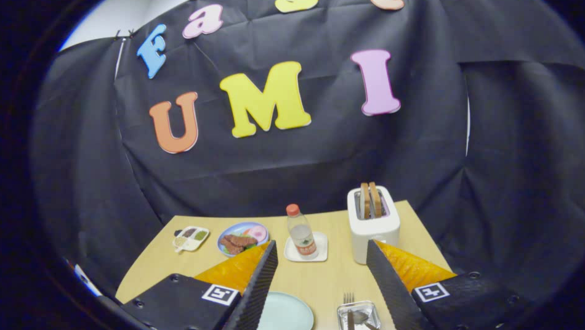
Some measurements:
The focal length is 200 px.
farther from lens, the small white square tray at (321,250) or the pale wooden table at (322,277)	small white square tray
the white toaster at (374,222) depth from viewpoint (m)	0.412
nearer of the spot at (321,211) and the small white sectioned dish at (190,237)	small white sectioned dish at (190,237)
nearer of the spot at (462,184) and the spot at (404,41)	spot at (404,41)
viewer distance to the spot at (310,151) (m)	0.791
